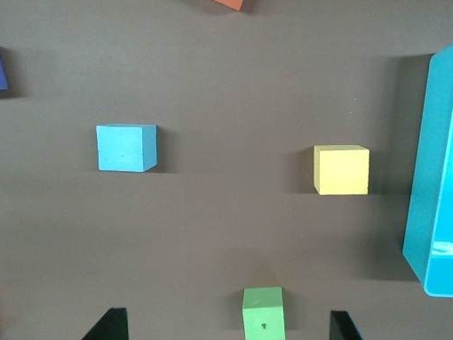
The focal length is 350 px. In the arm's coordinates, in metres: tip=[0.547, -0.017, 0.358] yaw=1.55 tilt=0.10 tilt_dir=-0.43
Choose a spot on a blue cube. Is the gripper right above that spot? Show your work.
Blue cube: pixel (126, 146)
Spot straight below the gripper: (254, 181)
Offset right in the picture ≈ -0.166 m
Offset up in the picture ≈ 0.060 m
Picture right, in the arm's axes = (cos(yaw), sin(yaw)) = (cos(1.55), sin(1.55)) = (0.021, 1.000)
Picture up, in the arm's axes = (-sin(yaw), cos(yaw)) = (-1.000, 0.021)
Move = offset right × picture right + offset up × picture up = -0.166 × (0.021, 1.000) + 0.060 × (-1.000, 0.021) = (-0.063, -0.165) m
Target = tip + move = (0.547, -0.017) + (-0.063, -0.165) = (0.484, -0.182) m
Distance to move = √((-0.063)² + (-0.165)²) = 0.177 m
Lined up (within 0.02 m)? 0.177 ≥ 0.02, so no
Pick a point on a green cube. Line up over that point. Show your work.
Green cube: pixel (263, 306)
Spot straight below the gripper: (254, 181)
Offset right in the picture ≈ 0.012 m
Offset up in the picture ≈ -0.177 m
Picture right, in the arm's axes = (cos(yaw), sin(yaw)) = (cos(1.55), sin(1.55)) = (0.021, 1.000)
Picture up, in the arm's axes = (-sin(yaw), cos(yaw)) = (-1.000, 0.021)
Move = offset right × picture right + offset up × picture up = 0.012 × (0.021, 1.000) + (-0.177) × (-1.000, 0.021) = (0.177, 0.008) m
Target = tip + move = (0.547, -0.017) + (0.177, 0.008) = (0.724, -0.009) m
Distance to move = √(0.177² + 0.008²) = 0.177 m
Lined up before moving (within 0.02 m)? 0.177 ≥ 0.02, so no
